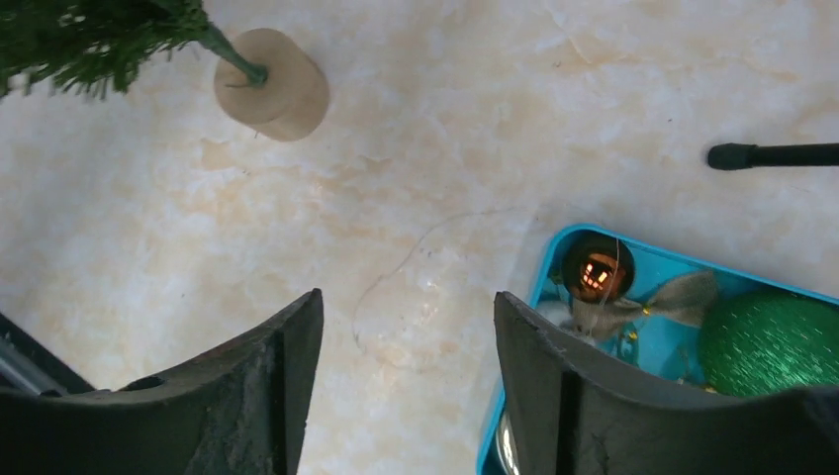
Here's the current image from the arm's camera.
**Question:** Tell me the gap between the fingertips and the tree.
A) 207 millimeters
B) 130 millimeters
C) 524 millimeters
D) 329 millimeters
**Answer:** A)

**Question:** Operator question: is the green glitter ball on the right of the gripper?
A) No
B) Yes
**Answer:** B)

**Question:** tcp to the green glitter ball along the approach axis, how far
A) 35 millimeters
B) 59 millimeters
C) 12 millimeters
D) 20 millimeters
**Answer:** A)

